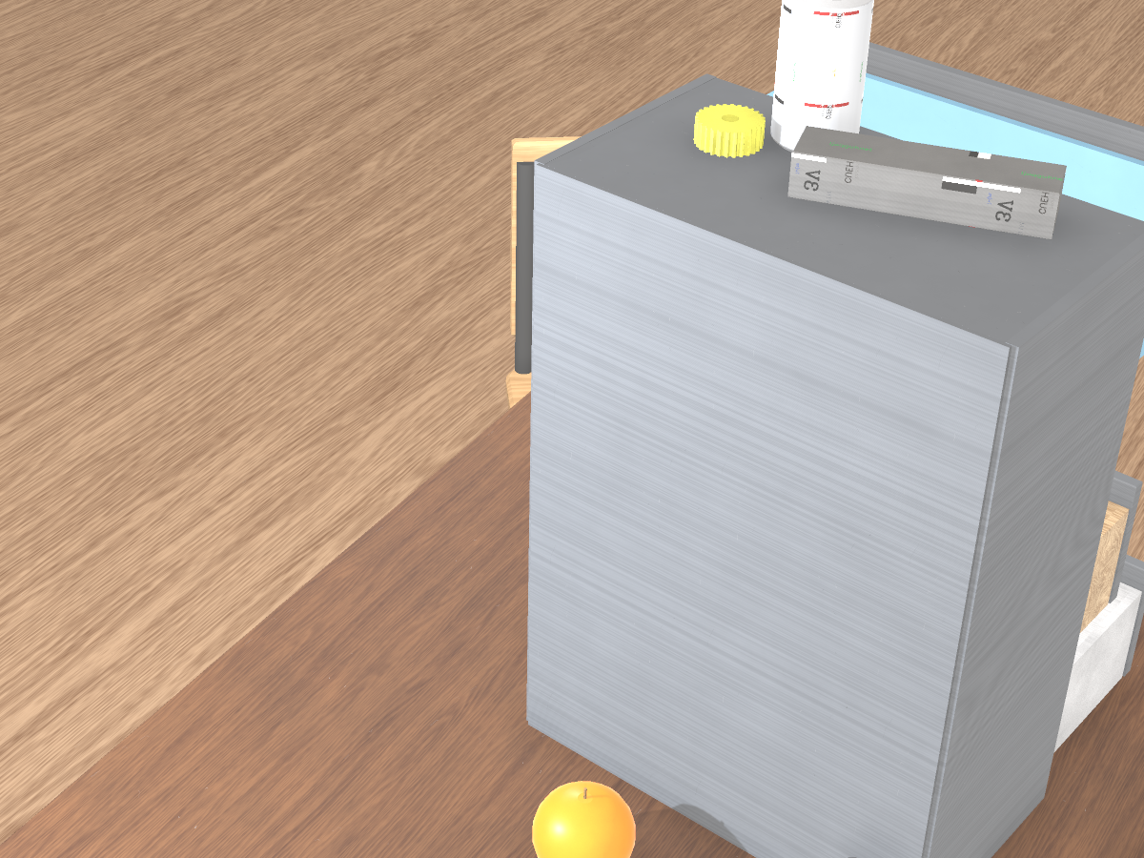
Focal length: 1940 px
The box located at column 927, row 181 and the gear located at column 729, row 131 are 0.16 m apart.
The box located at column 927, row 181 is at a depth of 1.35 m.
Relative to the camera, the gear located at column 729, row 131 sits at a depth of 1.43 m.
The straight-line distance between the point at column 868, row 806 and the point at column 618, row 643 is 0.25 m.
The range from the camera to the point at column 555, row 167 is 1.42 m.
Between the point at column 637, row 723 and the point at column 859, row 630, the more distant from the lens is the point at column 637, row 723.
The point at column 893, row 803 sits 1.47 m from the camera.
